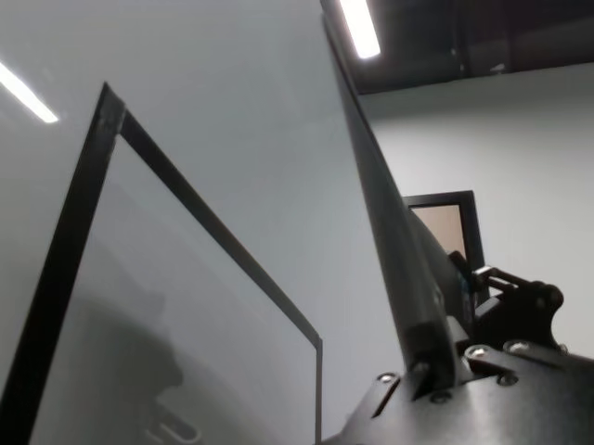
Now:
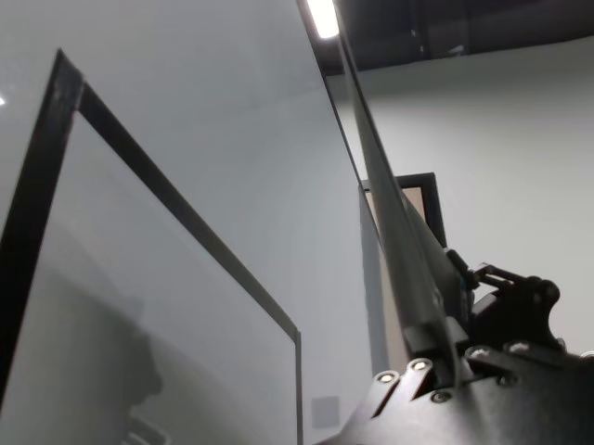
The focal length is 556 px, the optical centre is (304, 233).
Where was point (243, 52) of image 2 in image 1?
[274, 77]
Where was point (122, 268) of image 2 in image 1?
[154, 271]
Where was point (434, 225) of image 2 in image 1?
[471, 241]
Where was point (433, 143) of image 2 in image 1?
[472, 161]
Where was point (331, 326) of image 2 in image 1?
[356, 338]
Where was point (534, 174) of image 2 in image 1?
[576, 194]
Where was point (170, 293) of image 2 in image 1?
[196, 295]
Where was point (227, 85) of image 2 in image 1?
[257, 108]
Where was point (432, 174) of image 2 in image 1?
[471, 192]
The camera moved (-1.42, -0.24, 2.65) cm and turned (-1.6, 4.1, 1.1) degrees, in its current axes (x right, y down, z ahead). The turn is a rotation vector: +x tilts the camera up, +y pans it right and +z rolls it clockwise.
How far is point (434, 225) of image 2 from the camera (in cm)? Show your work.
Same point in image 1: (471, 241)
Lens distortion: small
Without the rotation = (471, 241) rotated by (1.6, -4.1, -1.1) degrees = (428, 223)
Shift in x = 428 - 434 = -6 px, too small to triangulate
Depth by eye ~ 187.4 cm
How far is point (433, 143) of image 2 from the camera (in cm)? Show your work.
Same point in image 1: (472, 161)
Lens distortion: small
Without the rotation = (472, 161) rotated by (1.6, -4.1, -1.1) degrees = (428, 144)
Shift in x = 428 - 433 = -5 px, too small to triangulate
Depth by eye ~ 204.5 cm
